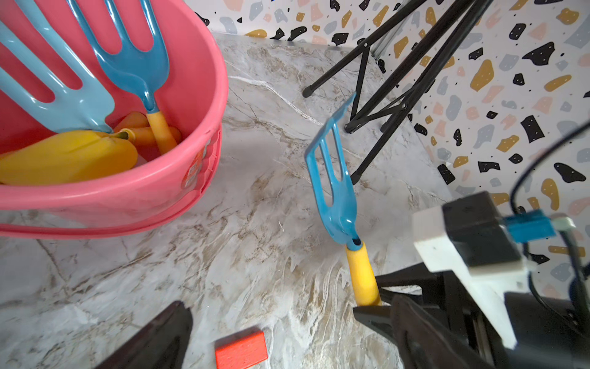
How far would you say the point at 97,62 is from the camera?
0.221 metres

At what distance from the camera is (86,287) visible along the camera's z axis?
9.00 inches

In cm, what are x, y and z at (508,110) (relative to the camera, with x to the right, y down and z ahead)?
(50.8, -17.9, 48.3)

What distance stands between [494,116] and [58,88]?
0.779 metres

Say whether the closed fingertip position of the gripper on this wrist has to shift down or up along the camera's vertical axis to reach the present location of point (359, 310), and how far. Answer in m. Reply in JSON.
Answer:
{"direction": "down", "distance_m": 0.056}

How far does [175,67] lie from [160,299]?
9.90 inches

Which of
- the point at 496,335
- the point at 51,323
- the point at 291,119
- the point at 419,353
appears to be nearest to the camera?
the point at 419,353

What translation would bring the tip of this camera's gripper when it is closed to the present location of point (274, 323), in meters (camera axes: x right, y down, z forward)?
(-0.024, 0.120, 0.191)

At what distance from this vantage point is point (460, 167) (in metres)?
0.584

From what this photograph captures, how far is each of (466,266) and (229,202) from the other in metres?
0.283

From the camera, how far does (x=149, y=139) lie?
0.238 meters

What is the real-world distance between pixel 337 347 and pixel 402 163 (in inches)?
16.13

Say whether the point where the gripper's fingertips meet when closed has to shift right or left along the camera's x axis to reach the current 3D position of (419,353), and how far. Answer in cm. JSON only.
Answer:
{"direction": "right", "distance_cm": 4.9}

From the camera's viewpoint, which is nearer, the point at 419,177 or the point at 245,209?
the point at 245,209

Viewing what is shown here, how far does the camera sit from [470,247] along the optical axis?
4.60 inches

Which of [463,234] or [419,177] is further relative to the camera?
[419,177]

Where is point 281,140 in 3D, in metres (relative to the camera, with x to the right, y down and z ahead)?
(-0.020, -0.094, 0.401)

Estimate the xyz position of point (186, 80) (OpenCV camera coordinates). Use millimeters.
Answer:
(-117, -116, 229)

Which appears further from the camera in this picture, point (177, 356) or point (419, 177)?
point (419, 177)

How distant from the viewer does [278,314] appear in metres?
0.292

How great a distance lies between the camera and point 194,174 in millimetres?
226

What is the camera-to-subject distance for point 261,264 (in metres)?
0.307

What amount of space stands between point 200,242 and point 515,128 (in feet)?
2.311

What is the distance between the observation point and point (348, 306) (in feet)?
1.096

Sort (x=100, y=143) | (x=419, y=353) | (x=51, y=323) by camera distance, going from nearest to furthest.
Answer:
(x=419, y=353) < (x=100, y=143) < (x=51, y=323)

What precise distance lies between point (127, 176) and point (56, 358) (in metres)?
0.229

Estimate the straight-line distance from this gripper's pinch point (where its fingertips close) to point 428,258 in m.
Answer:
0.095
